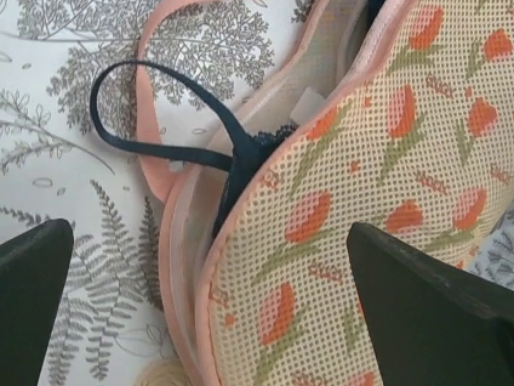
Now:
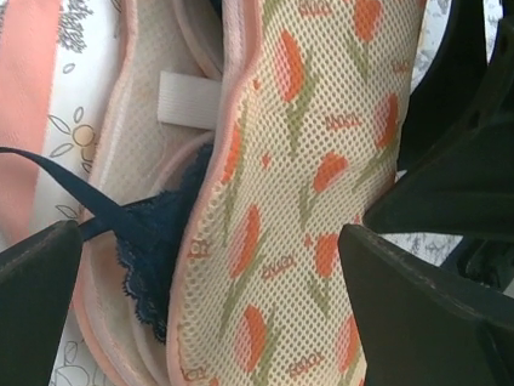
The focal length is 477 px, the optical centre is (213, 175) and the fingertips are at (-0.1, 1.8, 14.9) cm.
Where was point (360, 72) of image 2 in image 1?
[460, 155]
